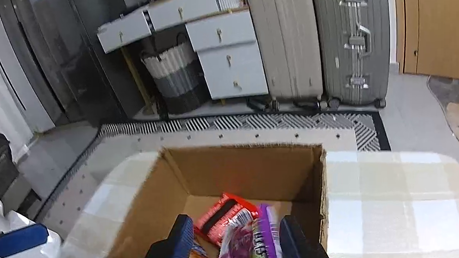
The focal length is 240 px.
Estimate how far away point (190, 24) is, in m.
1.121
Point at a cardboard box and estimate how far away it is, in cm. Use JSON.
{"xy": [186, 180], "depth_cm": 33.5}
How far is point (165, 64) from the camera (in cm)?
135.1
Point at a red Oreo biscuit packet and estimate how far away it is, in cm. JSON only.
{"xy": [232, 212], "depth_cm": 28.6}
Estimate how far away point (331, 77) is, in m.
1.113
